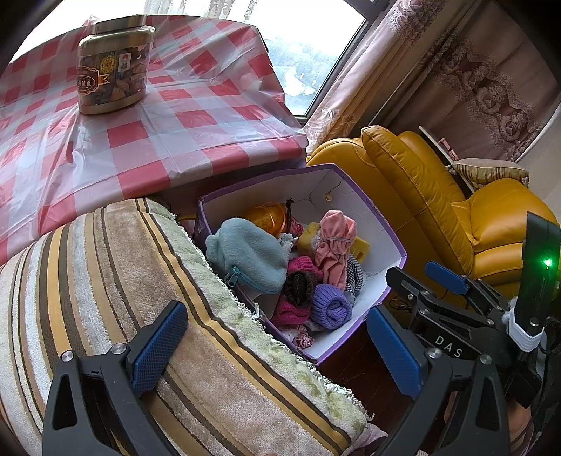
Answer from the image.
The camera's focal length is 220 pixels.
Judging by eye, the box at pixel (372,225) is 40cm from the camera.
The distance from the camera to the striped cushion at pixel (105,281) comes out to 9cm.
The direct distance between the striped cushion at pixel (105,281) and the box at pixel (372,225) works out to 43cm.
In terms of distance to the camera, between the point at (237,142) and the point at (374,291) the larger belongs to the point at (374,291).
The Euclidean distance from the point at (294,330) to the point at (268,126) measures 33cm.
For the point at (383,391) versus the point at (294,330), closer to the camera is the point at (294,330).
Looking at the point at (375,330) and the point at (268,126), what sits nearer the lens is the point at (375,330).
